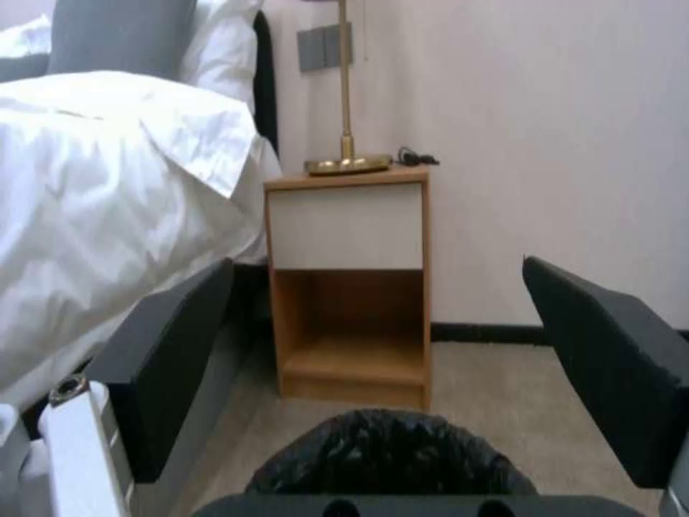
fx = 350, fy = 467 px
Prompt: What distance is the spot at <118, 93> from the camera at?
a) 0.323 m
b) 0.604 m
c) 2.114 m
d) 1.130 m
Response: b

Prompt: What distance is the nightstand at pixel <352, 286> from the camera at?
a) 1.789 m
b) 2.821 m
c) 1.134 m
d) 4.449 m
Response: c

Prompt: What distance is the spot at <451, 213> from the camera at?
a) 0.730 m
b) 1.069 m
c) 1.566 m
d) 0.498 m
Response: b

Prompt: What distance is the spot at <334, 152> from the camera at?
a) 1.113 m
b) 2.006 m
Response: a

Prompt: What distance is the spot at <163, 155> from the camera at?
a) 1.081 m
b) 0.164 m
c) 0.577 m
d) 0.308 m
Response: c

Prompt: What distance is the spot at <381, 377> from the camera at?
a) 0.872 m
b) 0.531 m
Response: a

